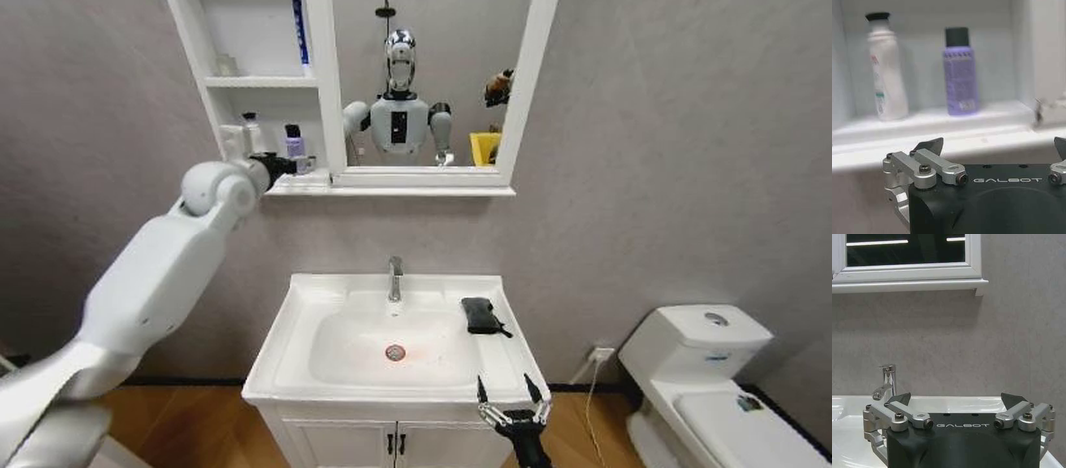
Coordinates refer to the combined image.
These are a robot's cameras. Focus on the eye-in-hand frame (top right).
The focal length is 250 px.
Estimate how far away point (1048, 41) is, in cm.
30.3
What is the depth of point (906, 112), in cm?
34.2
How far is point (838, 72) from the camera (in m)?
0.334
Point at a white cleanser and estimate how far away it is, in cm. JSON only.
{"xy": [885, 66], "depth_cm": 32.0}
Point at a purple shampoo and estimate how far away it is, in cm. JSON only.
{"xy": [959, 73], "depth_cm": 32.8}
